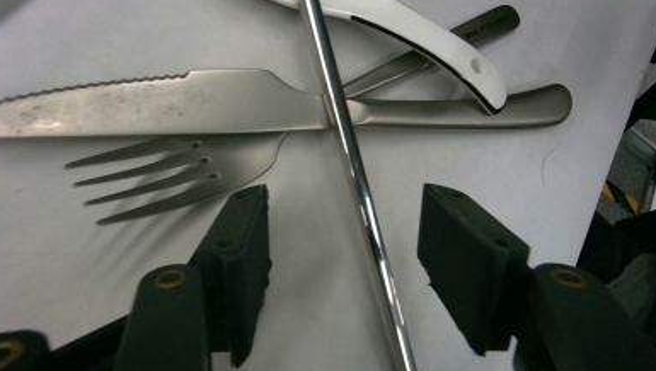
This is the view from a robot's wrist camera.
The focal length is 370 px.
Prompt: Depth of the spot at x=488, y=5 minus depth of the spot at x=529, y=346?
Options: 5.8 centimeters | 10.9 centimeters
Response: 10.9 centimeters

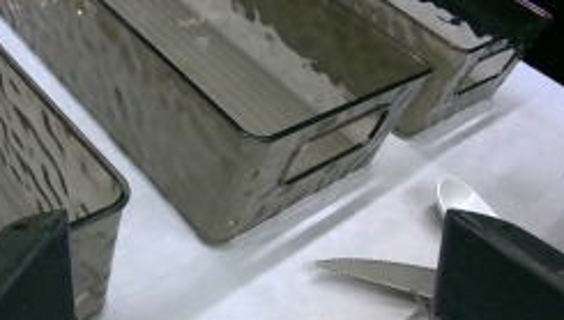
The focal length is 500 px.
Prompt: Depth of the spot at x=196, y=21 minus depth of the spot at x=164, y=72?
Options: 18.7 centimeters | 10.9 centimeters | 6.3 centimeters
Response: 18.7 centimeters

